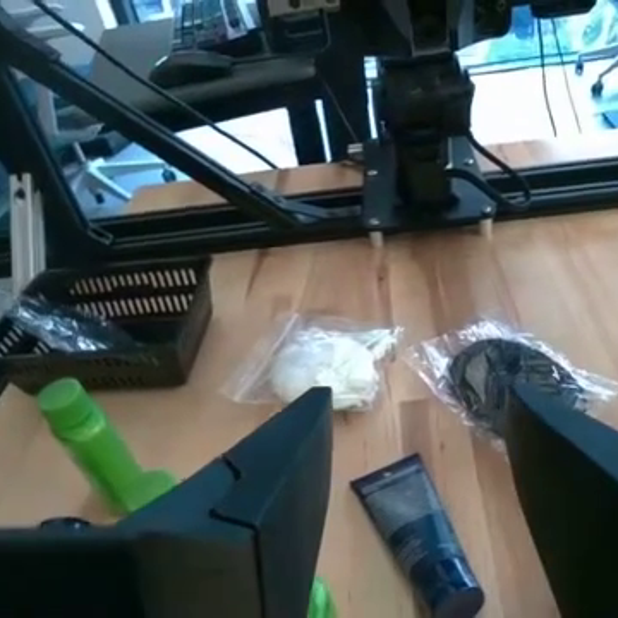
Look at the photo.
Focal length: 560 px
### Suppose the round green cap at [67, 405] gets towed away from the dark navy tube. Which side of the round green cap at [67, 405] is at the front, left or right?
Left

### From the camera's view, to which side is the round green cap at [67, 405] displaced from the gripper, left or right?
Left

### Would a leftward swipe starting at the green bottle at [114, 462], as seen by the camera, head toward the dark navy tube?
No

